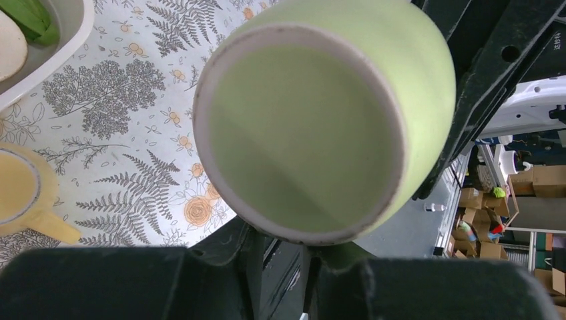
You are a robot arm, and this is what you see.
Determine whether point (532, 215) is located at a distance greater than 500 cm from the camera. no
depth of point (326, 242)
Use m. 0.084 m
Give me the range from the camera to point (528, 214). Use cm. 342.0 cm
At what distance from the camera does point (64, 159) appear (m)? 0.305 m
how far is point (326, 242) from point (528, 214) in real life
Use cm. 448.4 cm
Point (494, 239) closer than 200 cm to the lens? no
